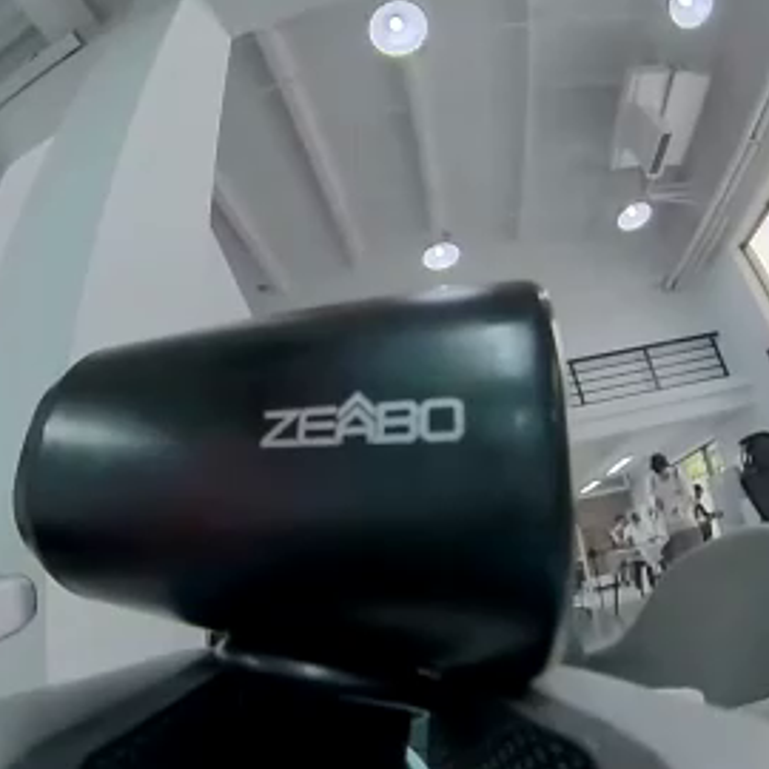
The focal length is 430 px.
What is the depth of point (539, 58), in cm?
319.5
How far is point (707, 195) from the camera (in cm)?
382.4
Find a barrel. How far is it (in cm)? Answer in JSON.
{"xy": [309, 482], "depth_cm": 7.8}
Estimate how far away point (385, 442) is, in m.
0.076
